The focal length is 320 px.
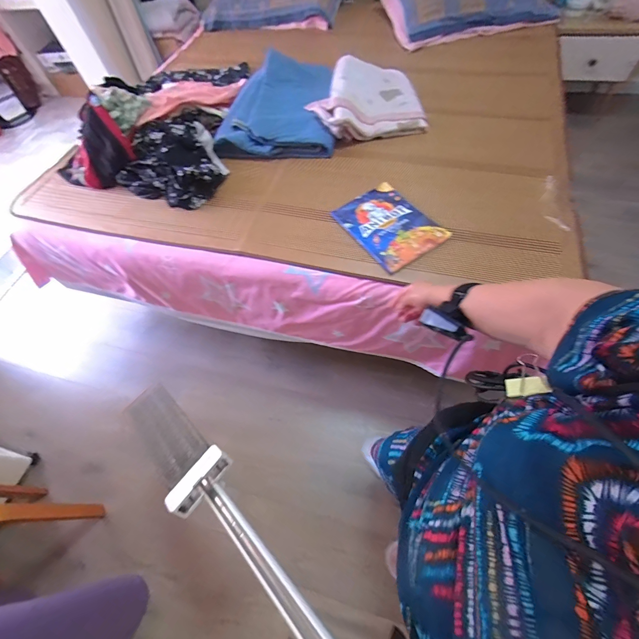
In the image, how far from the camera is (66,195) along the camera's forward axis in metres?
1.083

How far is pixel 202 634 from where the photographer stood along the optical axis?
95.2 cm

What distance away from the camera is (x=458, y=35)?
147.8 centimetres

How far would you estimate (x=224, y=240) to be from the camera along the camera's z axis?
948 mm

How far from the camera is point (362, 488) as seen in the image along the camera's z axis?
1112 millimetres

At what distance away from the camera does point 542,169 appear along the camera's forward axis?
0.975 m

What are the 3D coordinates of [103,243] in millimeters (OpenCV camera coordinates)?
(-655, -229, 965)

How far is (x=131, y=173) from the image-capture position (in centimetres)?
106.0

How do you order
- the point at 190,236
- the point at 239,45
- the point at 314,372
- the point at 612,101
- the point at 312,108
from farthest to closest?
the point at 612,101 → the point at 239,45 → the point at 314,372 → the point at 312,108 → the point at 190,236

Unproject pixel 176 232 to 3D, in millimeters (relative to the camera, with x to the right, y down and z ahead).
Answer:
(-439, -266, 973)

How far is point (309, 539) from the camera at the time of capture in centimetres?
103.5

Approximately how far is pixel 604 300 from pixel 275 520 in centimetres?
111.3

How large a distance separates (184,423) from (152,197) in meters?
0.770

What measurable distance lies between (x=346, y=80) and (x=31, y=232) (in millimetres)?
1175

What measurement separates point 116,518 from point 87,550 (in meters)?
0.107

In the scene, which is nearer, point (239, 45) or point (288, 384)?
point (288, 384)

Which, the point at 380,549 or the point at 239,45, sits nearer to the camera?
the point at 380,549

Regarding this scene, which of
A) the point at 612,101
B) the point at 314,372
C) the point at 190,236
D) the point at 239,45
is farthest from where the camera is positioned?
the point at 612,101

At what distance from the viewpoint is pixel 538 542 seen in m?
0.205

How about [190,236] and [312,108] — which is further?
[312,108]

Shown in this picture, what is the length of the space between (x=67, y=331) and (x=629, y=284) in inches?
111.27

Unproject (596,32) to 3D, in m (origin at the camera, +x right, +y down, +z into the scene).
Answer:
(1.428, -1.479, 1.638)

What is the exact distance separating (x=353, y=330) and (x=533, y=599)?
74.1cm
